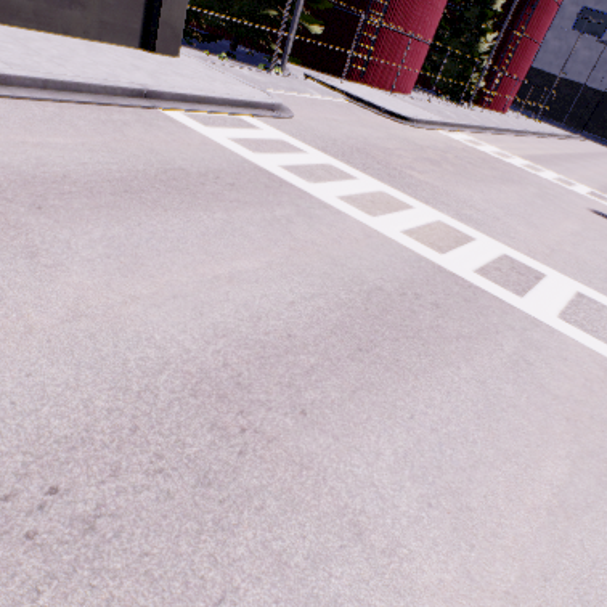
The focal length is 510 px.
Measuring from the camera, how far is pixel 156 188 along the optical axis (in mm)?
7092

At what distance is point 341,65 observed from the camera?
2722cm

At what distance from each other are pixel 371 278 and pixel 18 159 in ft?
15.4

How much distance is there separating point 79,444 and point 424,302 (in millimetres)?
4633

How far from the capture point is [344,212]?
8.76 metres

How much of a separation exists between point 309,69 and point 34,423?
1042 inches

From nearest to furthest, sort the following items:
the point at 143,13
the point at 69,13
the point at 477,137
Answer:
the point at 69,13
the point at 143,13
the point at 477,137

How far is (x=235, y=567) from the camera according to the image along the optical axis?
2775 mm

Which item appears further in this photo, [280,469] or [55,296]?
[55,296]

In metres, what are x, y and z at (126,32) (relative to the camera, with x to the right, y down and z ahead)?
(-4.77, -7.23, 14.09)

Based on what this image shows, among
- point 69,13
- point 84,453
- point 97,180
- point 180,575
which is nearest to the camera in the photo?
point 180,575

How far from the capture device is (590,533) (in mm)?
3879

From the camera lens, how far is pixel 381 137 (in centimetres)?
1653

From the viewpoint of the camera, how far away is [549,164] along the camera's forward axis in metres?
25.1

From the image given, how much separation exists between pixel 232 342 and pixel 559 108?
7811 cm

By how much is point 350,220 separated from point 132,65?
7.65m

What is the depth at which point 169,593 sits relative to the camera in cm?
255

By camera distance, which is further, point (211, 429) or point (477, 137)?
point (477, 137)

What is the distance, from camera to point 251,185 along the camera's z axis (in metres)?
8.46

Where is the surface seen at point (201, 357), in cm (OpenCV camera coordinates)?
(-85, 46, 426)

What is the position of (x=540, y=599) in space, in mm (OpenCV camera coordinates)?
(1513, 1899, 3215)

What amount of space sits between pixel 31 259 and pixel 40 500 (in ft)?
8.73

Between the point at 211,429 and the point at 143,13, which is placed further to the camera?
the point at 143,13
